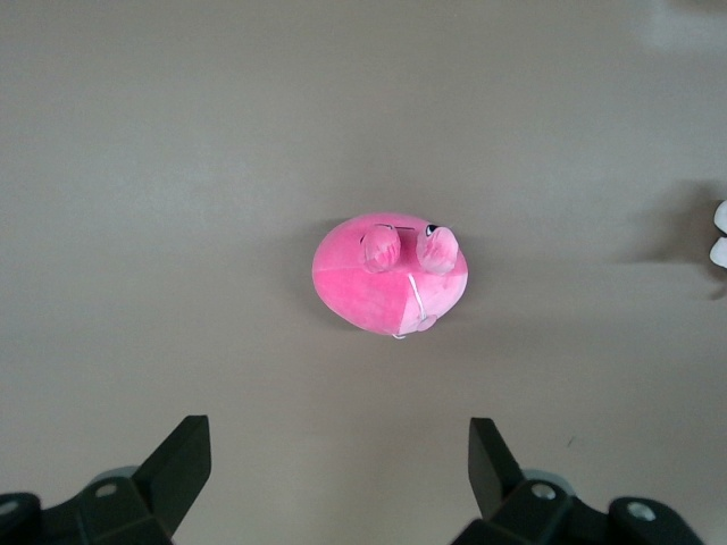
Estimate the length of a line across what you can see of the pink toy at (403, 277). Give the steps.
True span ≈ 18.1 cm
Opposite edges: (317, 249), (460, 296)
Span in the image = √((460 - 317)² + (296 - 249)²) = 151 px
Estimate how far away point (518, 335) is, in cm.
64.4
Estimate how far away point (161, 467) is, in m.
0.118
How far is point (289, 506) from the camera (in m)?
0.659
